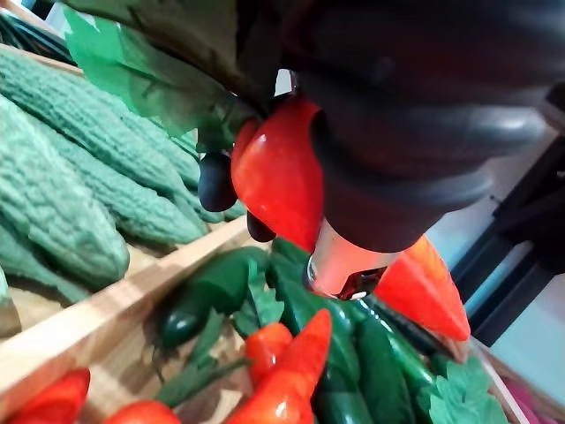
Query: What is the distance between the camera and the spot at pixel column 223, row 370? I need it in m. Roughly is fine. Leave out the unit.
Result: 0.15
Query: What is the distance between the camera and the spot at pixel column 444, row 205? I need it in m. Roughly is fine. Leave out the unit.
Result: 0.07
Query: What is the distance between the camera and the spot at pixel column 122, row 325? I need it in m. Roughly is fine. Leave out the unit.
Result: 0.14
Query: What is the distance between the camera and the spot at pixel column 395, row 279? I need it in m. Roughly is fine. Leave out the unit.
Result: 0.08
